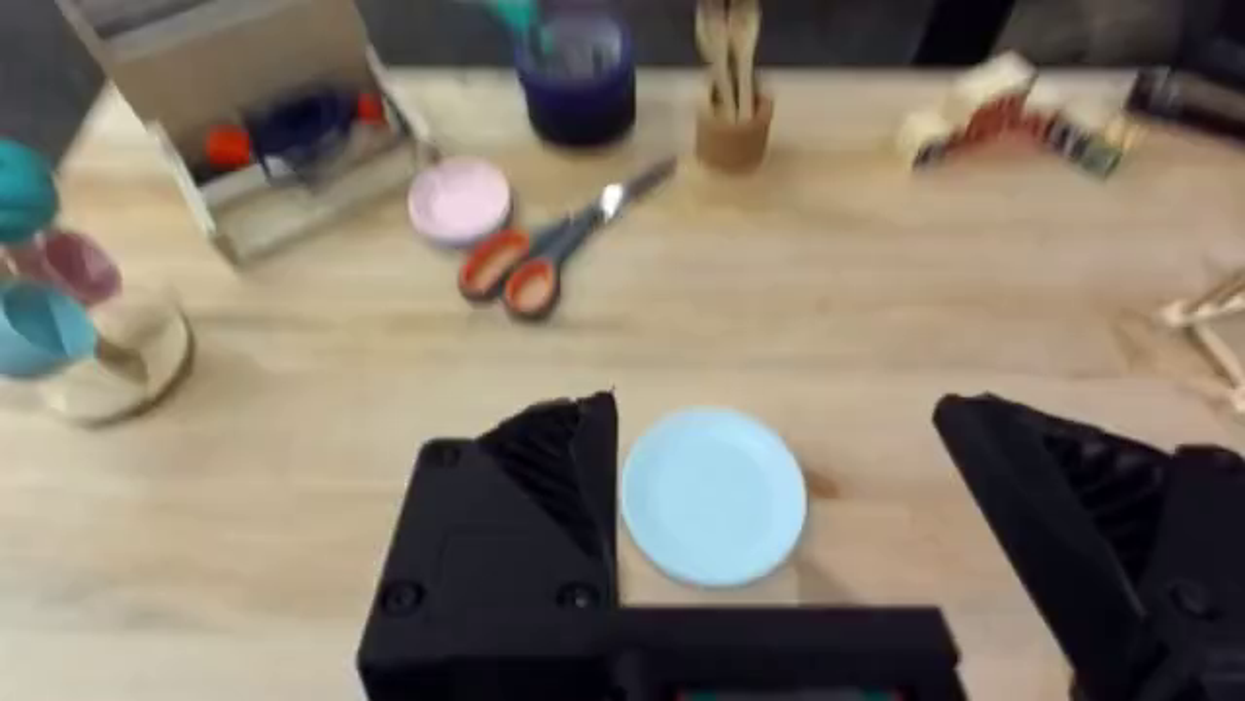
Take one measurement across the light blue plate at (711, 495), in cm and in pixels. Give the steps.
Real size ~ 11.4 cm
Edge pixels: (713, 407), (713, 587)
Apparent size = 587 - 407 = 180 px
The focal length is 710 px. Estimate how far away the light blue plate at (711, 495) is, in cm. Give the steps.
Depth = focal length * real size / apparent size = 710 * 11.4 / 180 = 45.0 cm
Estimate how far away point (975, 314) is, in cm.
51.1
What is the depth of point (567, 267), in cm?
54.1
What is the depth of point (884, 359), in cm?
49.4
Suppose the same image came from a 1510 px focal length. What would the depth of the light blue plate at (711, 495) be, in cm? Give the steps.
Depth = focal length * real size / apparent size = 1510 * 11.4 / 180 = 95.6 cm
